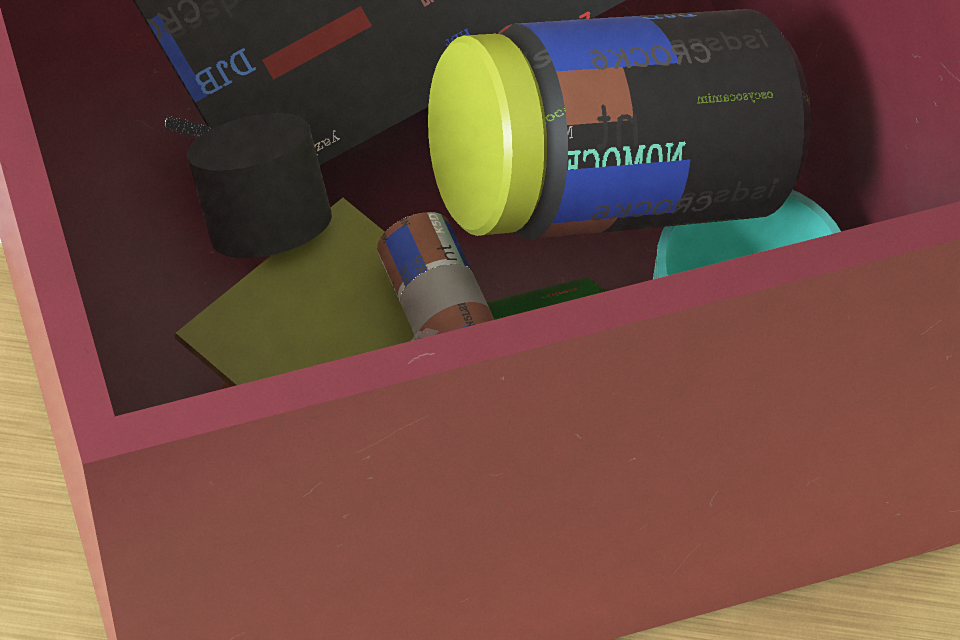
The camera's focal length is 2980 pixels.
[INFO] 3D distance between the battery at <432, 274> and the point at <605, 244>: 14.4 cm
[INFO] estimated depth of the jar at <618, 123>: 94.3 cm
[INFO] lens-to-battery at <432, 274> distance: 97.5 cm
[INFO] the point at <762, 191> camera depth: 97.7 cm
